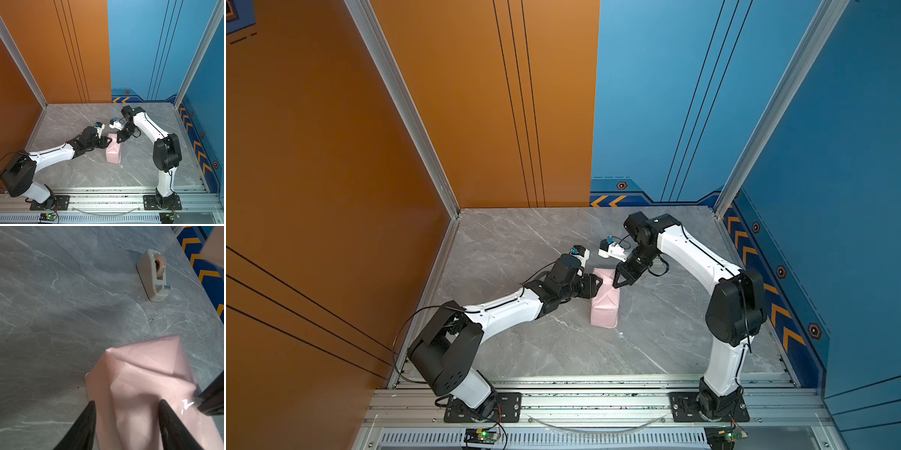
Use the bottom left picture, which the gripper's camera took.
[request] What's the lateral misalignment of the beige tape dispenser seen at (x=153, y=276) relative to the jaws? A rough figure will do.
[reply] 7 cm right
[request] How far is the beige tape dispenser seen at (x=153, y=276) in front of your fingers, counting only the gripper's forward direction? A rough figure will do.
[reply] 28 cm
